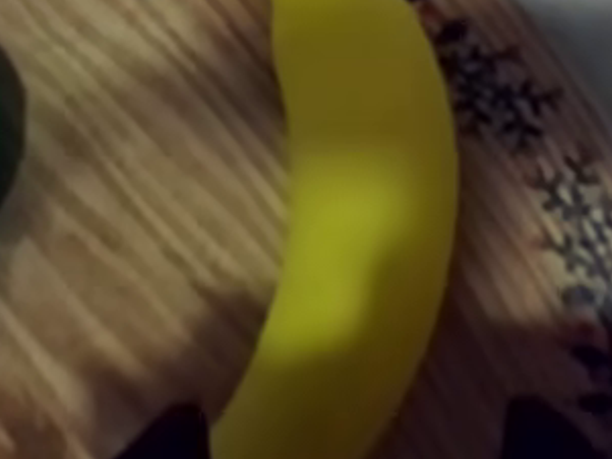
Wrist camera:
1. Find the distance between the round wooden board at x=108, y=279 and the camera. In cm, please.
19.6 cm
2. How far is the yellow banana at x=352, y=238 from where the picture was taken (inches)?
5.6 in
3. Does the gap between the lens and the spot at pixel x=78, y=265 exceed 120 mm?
yes
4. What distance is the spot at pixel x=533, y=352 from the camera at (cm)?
16.4 cm
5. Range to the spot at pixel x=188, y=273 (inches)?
7.5 in
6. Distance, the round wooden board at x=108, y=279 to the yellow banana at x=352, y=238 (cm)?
8.0 cm
